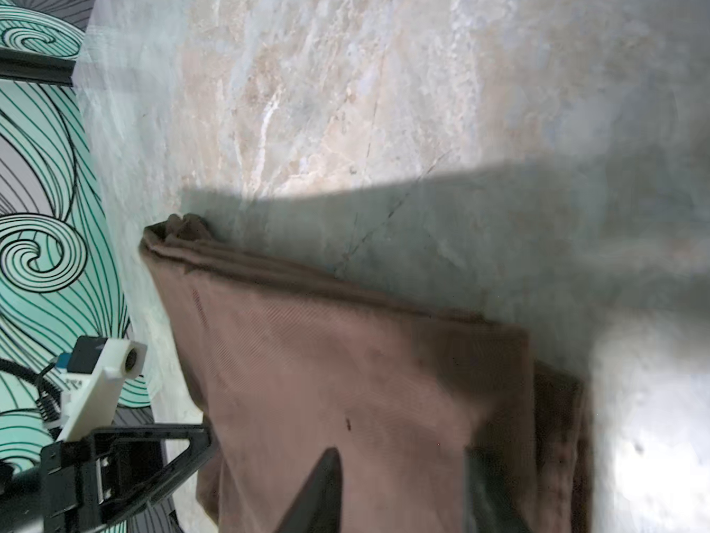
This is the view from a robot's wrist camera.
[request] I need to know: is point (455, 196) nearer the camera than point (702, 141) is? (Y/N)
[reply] N
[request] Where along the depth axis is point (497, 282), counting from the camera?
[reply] Estimated at 12.8 cm.
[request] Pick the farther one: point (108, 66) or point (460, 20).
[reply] Point (108, 66) is further away.
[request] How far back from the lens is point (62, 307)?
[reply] Roughly 63.6 cm from the viewpoint.
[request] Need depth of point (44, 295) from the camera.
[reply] About 62.3 cm.
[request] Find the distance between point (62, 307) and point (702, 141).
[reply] 78.7 cm
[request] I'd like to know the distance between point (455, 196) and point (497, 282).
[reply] 3.5 cm
